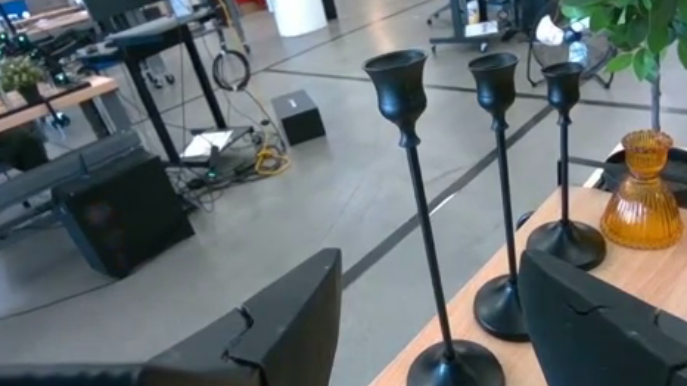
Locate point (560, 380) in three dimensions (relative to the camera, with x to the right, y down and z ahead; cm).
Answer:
(3.9, 3.4, 8.3)

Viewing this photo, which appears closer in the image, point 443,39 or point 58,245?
point 58,245

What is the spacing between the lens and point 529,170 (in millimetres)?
2381

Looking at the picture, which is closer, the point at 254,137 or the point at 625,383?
the point at 625,383

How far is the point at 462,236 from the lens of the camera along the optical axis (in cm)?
204.2

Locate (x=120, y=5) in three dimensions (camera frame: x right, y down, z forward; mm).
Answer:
(-1254, -1065, 2795)

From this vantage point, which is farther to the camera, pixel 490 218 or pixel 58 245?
pixel 58 245

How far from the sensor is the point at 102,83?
8.435ft

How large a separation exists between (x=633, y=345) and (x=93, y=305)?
104.45 inches

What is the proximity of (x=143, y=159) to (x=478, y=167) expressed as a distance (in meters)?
1.71

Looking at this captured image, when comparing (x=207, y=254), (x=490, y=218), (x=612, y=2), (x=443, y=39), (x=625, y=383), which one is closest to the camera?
(x=625, y=383)

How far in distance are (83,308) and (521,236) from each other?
95.27 inches

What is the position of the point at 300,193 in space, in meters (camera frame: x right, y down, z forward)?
(-0.240, 0.002, 2.774)

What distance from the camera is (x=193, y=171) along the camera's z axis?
3.27 m

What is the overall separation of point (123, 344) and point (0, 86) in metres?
1.40

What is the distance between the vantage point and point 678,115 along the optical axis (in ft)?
7.96

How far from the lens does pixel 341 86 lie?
408.6 centimetres

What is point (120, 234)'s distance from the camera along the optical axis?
2477mm

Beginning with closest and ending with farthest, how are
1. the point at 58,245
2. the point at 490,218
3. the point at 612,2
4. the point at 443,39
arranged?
the point at 612,2, the point at 490,218, the point at 58,245, the point at 443,39

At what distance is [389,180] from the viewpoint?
261.1cm

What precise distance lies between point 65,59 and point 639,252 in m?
3.27

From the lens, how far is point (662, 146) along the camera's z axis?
0.39 meters

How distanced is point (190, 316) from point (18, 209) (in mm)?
1296
